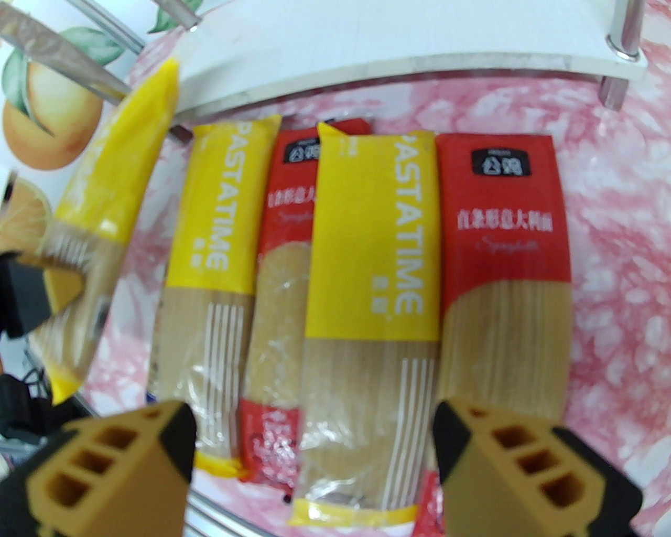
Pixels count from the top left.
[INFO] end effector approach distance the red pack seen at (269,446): 66 millimeters
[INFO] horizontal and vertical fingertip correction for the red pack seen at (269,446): left 32 millimeters, down 123 millimeters
